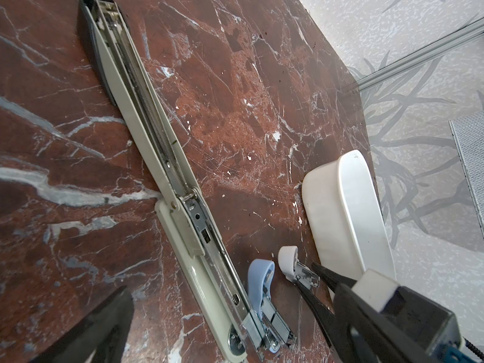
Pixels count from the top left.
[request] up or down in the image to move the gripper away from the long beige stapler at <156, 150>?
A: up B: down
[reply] B
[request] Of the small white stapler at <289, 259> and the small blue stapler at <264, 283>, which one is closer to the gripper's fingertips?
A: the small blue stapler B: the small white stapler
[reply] A
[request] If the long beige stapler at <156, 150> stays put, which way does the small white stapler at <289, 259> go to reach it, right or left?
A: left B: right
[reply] A
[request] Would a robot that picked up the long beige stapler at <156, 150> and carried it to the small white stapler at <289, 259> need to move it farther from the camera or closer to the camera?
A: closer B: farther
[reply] B
